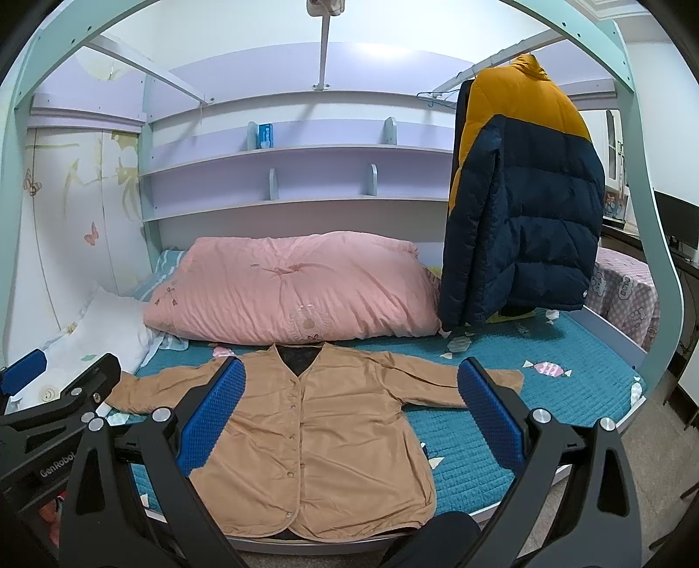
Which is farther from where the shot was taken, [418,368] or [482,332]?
[482,332]

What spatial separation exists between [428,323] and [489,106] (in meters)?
0.605

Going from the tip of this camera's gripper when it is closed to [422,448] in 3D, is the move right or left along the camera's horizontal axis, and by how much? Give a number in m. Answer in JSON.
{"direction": "right", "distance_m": 0.144}

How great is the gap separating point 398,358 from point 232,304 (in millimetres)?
489

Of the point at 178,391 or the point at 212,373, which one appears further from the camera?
the point at 212,373

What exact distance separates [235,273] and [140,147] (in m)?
0.964

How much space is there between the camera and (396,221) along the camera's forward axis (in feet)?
4.186

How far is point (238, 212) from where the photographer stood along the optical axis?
118.3 cm

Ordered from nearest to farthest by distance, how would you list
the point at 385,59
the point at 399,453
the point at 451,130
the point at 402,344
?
1. the point at 399,453
2. the point at 402,344
3. the point at 385,59
4. the point at 451,130

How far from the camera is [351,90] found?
1034mm

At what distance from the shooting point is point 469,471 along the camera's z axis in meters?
0.385

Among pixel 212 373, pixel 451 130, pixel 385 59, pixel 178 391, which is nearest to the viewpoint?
pixel 178 391

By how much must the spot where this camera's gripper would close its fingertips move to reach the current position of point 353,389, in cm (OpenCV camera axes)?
(0.8, 20.5, 47.2)

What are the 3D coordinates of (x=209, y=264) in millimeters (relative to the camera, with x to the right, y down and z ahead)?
(-477, -71, 834)

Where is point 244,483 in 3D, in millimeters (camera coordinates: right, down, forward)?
(-178, 336, 343)

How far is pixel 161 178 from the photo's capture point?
3.472 feet

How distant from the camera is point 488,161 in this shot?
46.2cm

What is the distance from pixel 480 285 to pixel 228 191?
3.717 ft

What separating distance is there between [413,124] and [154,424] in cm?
142.3

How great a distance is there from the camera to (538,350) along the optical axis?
0.696 metres

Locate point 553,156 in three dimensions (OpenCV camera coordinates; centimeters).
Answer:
(54.7, -34.7, 51.0)

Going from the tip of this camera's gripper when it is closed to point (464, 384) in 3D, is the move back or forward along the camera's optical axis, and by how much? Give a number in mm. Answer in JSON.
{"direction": "back", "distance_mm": 24}

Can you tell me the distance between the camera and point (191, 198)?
1.123 meters

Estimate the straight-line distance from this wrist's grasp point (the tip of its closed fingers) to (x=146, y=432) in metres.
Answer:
0.097

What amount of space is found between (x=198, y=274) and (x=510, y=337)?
1.065 meters

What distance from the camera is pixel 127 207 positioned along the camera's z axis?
0.916 m

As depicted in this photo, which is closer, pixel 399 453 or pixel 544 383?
pixel 399 453
